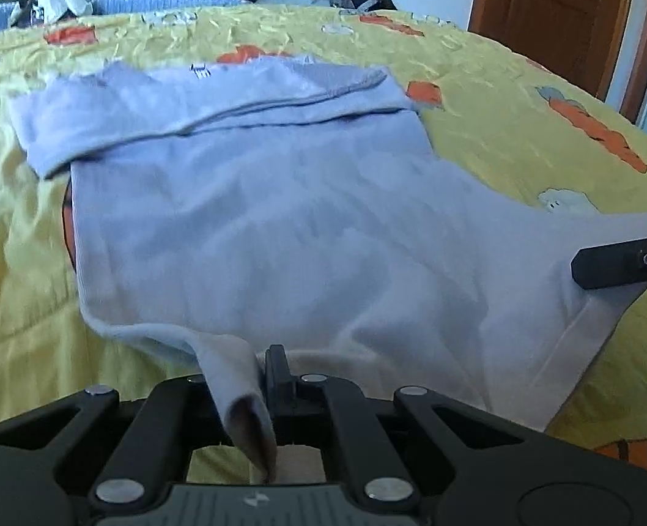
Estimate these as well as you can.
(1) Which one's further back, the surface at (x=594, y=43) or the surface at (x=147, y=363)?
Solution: the surface at (x=594, y=43)
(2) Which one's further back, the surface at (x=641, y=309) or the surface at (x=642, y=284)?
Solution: the surface at (x=641, y=309)
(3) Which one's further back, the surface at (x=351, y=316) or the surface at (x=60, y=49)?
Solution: the surface at (x=60, y=49)
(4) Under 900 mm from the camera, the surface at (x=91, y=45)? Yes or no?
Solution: yes
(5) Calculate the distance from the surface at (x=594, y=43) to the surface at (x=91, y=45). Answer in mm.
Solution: ~2577 mm
